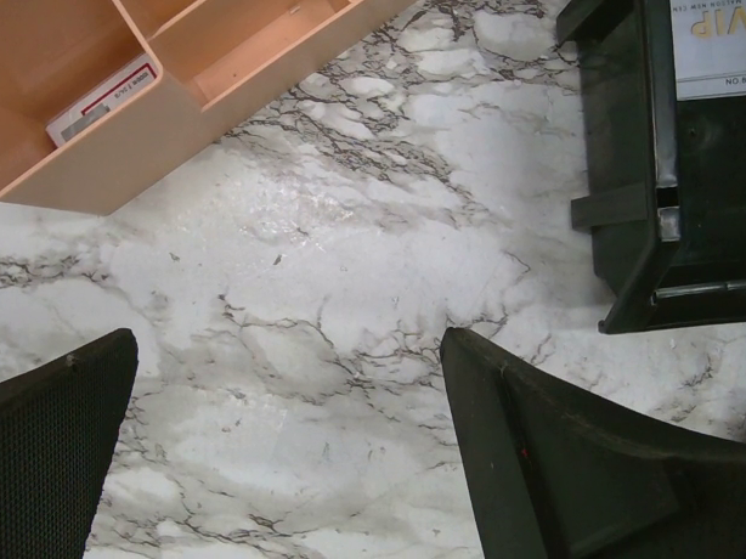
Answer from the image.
Robot hand: nearer to the adjoining black tray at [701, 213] or to the pale credit card at [736, 12]? Looks like the adjoining black tray.
